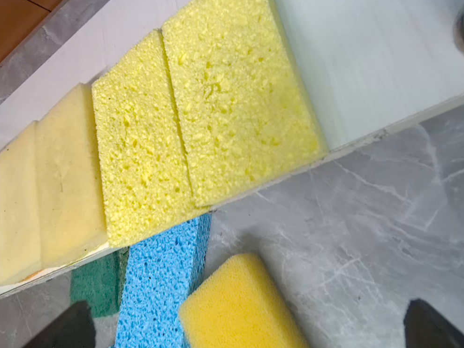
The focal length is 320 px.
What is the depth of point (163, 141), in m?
0.195
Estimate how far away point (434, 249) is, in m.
0.181
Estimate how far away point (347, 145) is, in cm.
15.4
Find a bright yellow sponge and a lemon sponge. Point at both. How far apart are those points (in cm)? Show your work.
Bright yellow sponge: pixel (147, 194), depth ≈ 19.7 cm
Lemon sponge: pixel (72, 216), depth ≈ 22.3 cm
Offset across the image ≈ 6.4 cm
Depth offset = 22.3 - 19.7 = 2.6 cm
Total distance = sqrt(offset across the image^2 + depth offset^2) = sqrt(6.4^2 + 2.6^2) = 6.9 cm
